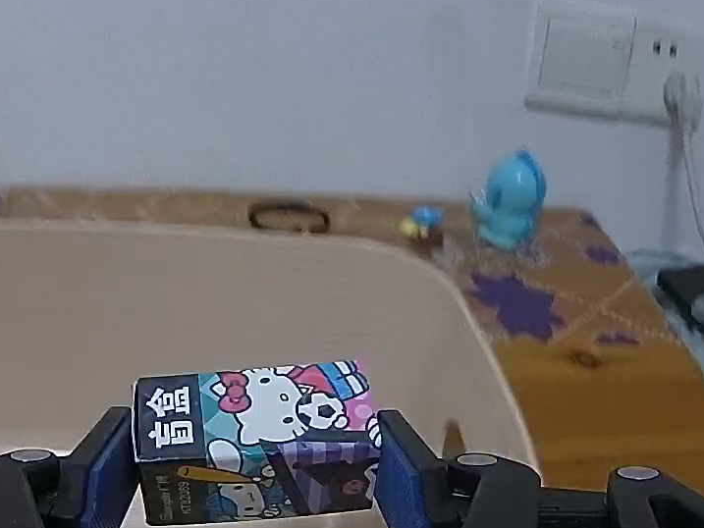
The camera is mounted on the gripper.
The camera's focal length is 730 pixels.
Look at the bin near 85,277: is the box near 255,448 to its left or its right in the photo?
right
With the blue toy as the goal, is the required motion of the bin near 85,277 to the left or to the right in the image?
right
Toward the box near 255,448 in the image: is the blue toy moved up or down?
down
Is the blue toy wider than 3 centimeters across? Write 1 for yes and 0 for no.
1
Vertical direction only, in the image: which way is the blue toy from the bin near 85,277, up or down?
up
